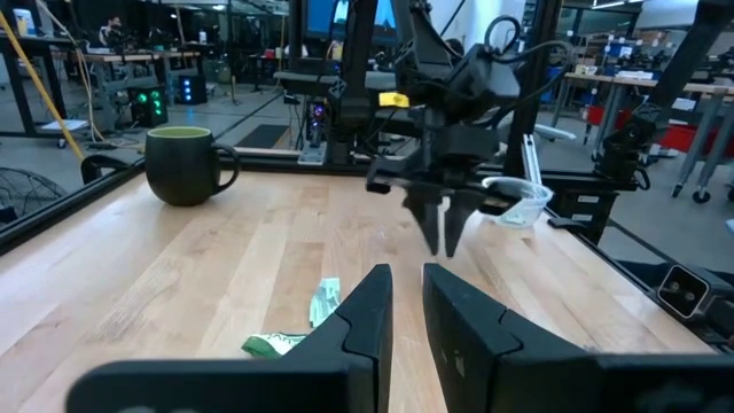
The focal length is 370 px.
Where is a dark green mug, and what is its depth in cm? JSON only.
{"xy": [181, 158], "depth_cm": 51.7}
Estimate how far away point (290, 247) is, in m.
0.469
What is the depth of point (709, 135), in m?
3.238
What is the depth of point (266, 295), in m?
0.377
